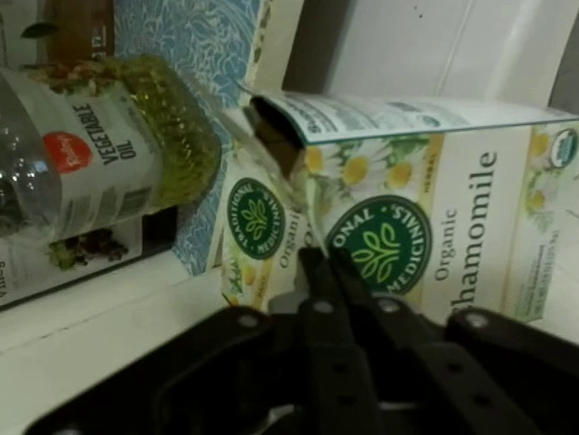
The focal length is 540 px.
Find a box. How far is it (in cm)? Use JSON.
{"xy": [419, 181], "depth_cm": 17.1}
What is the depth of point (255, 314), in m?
0.122
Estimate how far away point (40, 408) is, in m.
0.251
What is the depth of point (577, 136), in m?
0.188
